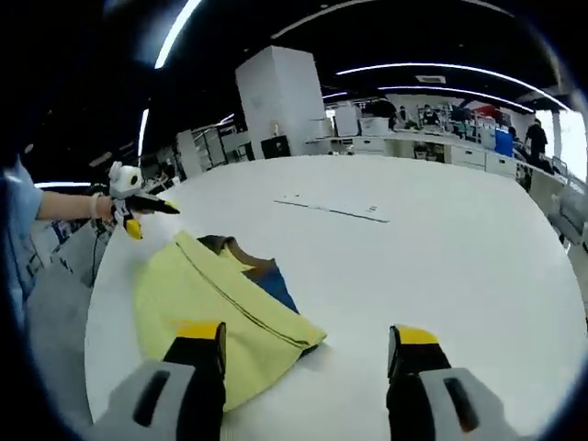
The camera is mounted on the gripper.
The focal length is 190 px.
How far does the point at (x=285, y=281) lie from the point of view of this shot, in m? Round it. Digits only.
0.23

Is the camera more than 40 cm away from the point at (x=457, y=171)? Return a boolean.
true

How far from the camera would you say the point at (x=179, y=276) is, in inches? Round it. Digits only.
10

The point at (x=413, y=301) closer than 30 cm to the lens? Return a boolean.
true

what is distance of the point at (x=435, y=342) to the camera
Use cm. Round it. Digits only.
7

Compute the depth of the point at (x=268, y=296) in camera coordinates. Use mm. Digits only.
200

